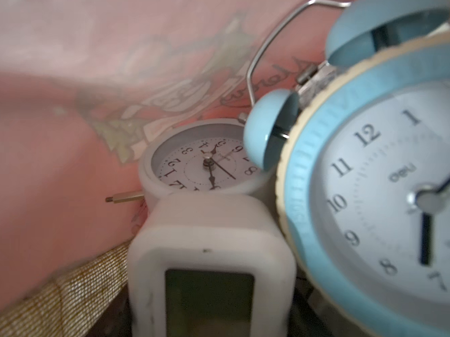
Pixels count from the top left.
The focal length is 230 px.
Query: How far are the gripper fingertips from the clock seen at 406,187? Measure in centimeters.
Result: About 7.7 cm.
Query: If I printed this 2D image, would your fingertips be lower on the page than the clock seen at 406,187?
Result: Yes.
